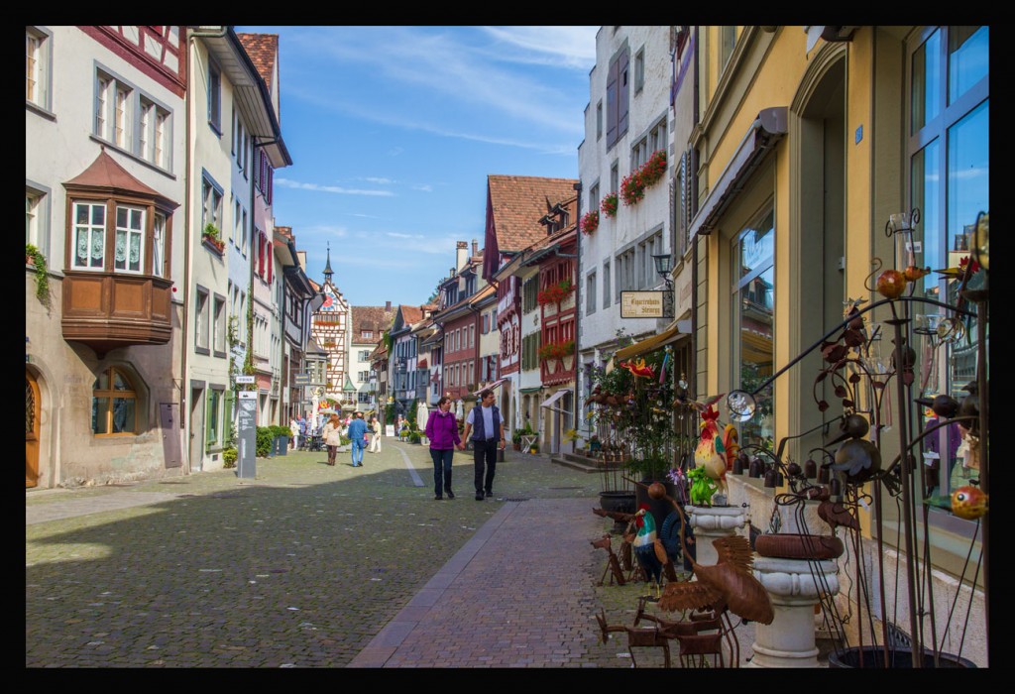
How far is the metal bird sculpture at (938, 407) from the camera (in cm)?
306.8
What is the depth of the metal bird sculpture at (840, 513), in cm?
361.1
